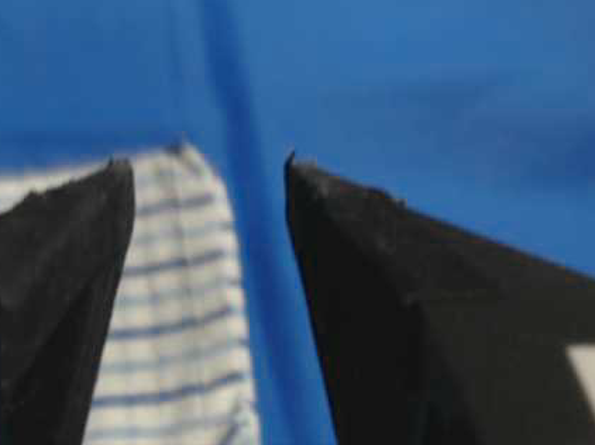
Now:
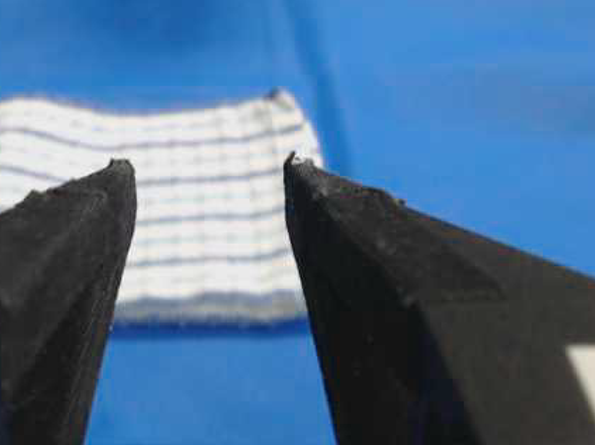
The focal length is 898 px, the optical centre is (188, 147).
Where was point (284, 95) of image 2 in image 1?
[190, 150]
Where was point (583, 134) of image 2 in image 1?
[541, 175]
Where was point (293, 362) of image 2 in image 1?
out of view
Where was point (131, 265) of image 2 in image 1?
hidden
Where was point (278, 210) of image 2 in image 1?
[183, 320]
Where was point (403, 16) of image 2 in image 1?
[336, 0]
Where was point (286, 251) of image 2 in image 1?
[192, 384]
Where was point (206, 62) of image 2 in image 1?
[97, 80]
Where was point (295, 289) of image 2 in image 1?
[202, 443]
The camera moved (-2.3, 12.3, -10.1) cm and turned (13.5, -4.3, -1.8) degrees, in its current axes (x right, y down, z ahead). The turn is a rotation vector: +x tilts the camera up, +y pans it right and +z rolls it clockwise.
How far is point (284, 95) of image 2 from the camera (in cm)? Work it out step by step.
In image 1: (190, 150)
Lens distortion: small
Without the rotation = (190, 150) rotated by (-13.5, 4.3, 1.8) degrees = (255, 367)
Shift in y = 367 − 95 = 272 px
Pixels from centre = 367 − 147 = 220 px
Depth = (focal length × move down − pixels from centre × move ahead) ÷ shift = (898 × 12.3 − 220 × (-10.1)) ÷ 272 = (11045.4 − (-2222)) ÷ 272 = 13267.4 ÷ 272 = 48.8 cm
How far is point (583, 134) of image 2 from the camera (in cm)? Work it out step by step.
In image 1: (541, 175)
Lens distortion: small
Without the rotation = (541, 175) rotated by (-13.5, 4.3, 1.8) degrees = (632, 411)
Shift in y = 411 − 134 = 277 px
Pixels from centre = 411 − 147 = 264 px
Depth = (focal length × move down − pixels from centre × move ahead) ÷ shift = (898 × 12.3 − 264 × (-10.1)) ÷ 277 = (11045.4 − (-2666.4)) ÷ 277 = 13711.8 ÷ 277 = 49.5 cm
